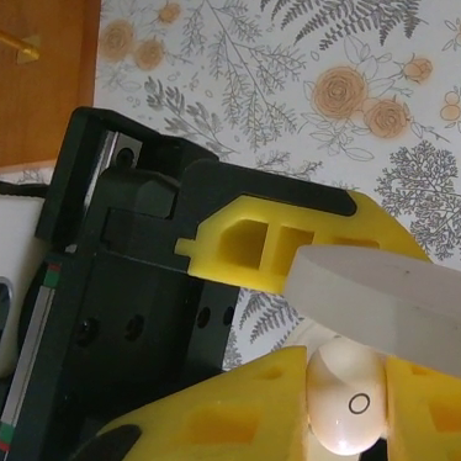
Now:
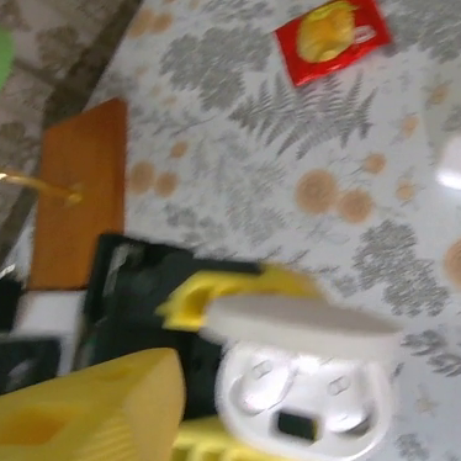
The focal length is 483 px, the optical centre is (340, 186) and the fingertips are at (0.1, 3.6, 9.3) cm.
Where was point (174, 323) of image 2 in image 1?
[205, 269]
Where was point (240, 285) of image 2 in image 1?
[313, 225]
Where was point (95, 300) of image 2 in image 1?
[64, 213]
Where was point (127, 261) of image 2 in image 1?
[121, 158]
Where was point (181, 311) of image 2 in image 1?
[216, 252]
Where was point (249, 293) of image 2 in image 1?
[332, 242]
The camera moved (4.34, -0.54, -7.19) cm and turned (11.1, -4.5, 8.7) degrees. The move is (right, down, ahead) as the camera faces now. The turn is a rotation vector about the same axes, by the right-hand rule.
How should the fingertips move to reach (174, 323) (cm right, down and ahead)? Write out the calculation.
Match in image 1: (205, 269)
Lens distortion: small
With the camera's turn undone = (205, 269) rotated by (-11.1, 4.5, -8.7) degrees = (260, 385)
Shift in x = 260 - 174 = 86 px
Pixels from centre = 260 - 340 = -80 px
Depth = (focal length · move right - pixels from centre · move ahead) / shift = (483 · 4.34 - (-80) · (-7.19)) / 86 = (2096.22 - 575.2) / 86 = 1521.02 / 86 = 17.7 cm
Right of the camera = (x - centre x) · depth / focal length = (174 - 340) · 17.7 / 483 = -6.1 cm
Down from the camera = (y - centre y) · depth / focal length = (323 - 186) · 17.7 / 483 = 5.0 cm
From the fingertips = (right, down, depth) - fingertips = (-6.1, 5.0, 17.7) - (0.1, 3.6, 9.3) = (-6.2, 1.4, 8.4) cm
Between the fingers? no
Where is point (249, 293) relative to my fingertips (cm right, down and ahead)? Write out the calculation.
Match in image 1: (332, 242)
Lens distortion: small
With the camera's turn undone = (332, 242) rotated by (-11.1, 4.5, -8.7) degrees = (387, 338)
Shift in x = 387 - 249 = 138 px
Pixels from centre = 387 - 340 = 47 px
Depth = (focal length · move right - pixels from centre · move ahead) / shift = (483 · 4.34 - 47 · (-7.19)) / 138 = (2096.22 - (-337.93)) / 138 = 2434.15 / 138 = 17.6 cm
Right of the camera = (x - centre x) · depth / focal length = (249 - 340) · 17.6 / 483 = -3.3 cm
Down from the camera = (y - centre y) · depth / focal length = (293 - 186) · 17.6 / 483 = 3.9 cm
From the fingertips = (right, down, depth) - fingertips = (-3.3, 3.9, 17.6) - (0.1, 3.6, 9.3) = (-3.4, 0.3, 8.3) cm
Between the fingers? no
